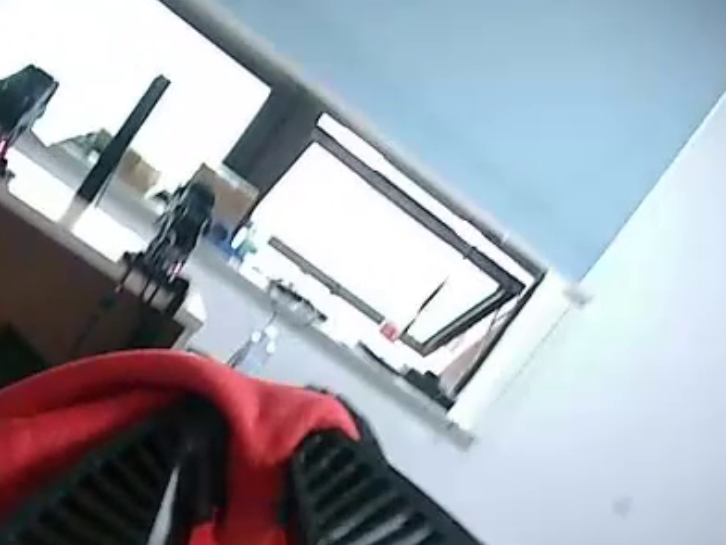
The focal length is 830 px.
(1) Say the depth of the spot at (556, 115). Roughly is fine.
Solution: 2.42 metres.
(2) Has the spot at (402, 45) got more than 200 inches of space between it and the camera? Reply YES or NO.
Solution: NO.
